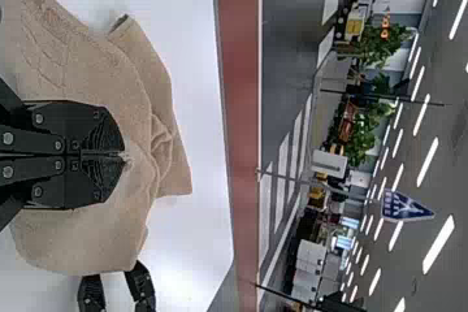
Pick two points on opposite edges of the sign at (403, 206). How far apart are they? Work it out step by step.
Physical span ≈ 42.8 cm
Edges: (382, 206), (423, 206)
Span in the image = 423 − 382 = 41 px
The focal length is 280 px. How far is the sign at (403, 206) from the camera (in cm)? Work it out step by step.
Distance = focal length × physical span ÷ span in the image = 280 × 42.8 ÷ 41 = 292.3 cm
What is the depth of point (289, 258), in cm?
871.4
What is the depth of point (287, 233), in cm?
756.8
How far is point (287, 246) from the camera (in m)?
8.097
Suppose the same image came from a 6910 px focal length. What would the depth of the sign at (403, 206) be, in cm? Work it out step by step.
Distance = focal length × physical span ÷ span in the image = 6910 × 42.8 ÷ 41 = 7213.4 cm
